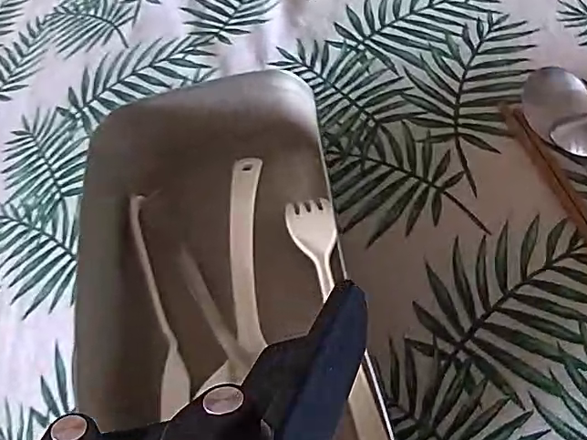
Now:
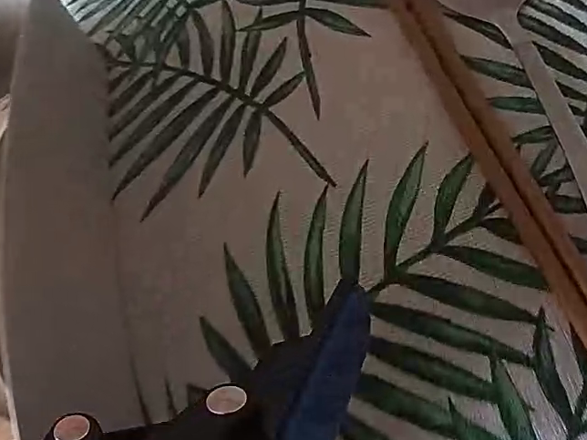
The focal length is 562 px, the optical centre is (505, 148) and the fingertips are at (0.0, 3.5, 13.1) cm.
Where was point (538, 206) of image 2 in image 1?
out of view
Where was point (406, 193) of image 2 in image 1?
[531, 238]
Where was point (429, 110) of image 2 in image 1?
[542, 195]
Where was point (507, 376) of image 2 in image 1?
out of view
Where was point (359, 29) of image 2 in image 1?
[495, 148]
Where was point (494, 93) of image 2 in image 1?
[576, 188]
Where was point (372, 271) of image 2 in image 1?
[514, 278]
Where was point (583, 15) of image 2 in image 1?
out of view
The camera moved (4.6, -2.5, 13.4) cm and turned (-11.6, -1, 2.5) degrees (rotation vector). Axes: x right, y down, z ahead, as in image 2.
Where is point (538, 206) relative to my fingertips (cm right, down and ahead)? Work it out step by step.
Same point in image 1: out of view, so can't triangulate
Depth by eye ≈ 15.0 cm
Right of the camera = (x − centre x) × depth / focal length = (538 − 505) × 15.0 / 562 = 0.9 cm
Down from the camera = (y − centre y) × depth / focal length = (206 − 148) × 15.0 / 562 = 1.5 cm
From the fingertips = (right, down, depth) − fingertips = (0.9, 1.5, 15.0) − (0.0, 3.5, 13.1) = (0.9, -2.0, 1.9) cm
Between the fingers? no
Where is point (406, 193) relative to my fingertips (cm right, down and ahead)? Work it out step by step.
Same point in image 1: (531, 238)
Lens distortion: small
With the camera's turn undone = (531, 238) rotated by (11.6, 1, -2.5) degrees = (542, 122)
Shift in x = 542 − 406 = 136 px
Pixels from centre = 542 − 505 = 37 px
Depth = (focal length × move right − pixels from centre × move ahead) / shift = (562 × 4.6 − 37 × 13.4) / 136 = (2585.2 − 495.8) / 136 = 2089.4 / 136 = 15.4 cm
Right of the camera = (x − centre x) × depth / focal length = (406 − 505) × 15.4 / 562 = -2.7 cm
Down from the camera = (y − centre y) × depth / focal length = (193 − 148) × 15.4 / 562 = 1.2 cm
From the fingertips = (right, down, depth) − fingertips = (-2.7, 1.2, 15.4) − (0.0, 3.5, 13.1) = (-2.7, -2.3, 2.3) cm
Between the fingers? no
